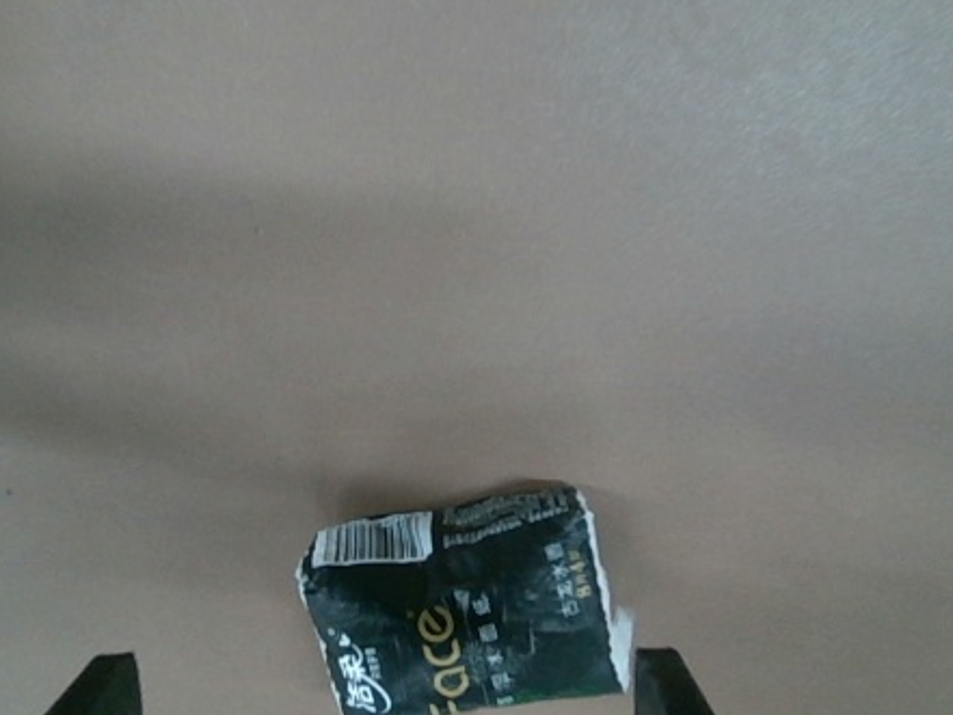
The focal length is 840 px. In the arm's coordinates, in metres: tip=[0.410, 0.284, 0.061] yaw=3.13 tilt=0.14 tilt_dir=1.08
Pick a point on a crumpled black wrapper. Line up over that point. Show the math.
Crumpled black wrapper: at (465, 614)
Spot straight below the gripper: (405, 581)
Gap right in the image ≈ 0.014 m
Gap up in the image ≈ -0.006 m
Image right, in the arm's axes = (cos(yaw), sin(yaw)) = (cos(3.13), sin(3.13)) = (-1.000, 0.012)
Image up, in the arm's axes = (-sin(yaw), cos(yaw)) = (-0.012, -1.000)
Move = gap right × image right + gap up × image up = 0.014 × (-1.000, 0.012) + (-0.006) × (-0.012, -1.000) = (-0.014, 0.006) m
New position = tip + move = (0.410, 0.284) + (-0.014, 0.006) = (0.396, 0.290) m
Distance to move = √((-0.014)² + 0.006²) = 0.015 m
Already lined up (within 0.02 m)? 0.015 < 0.02, so yes
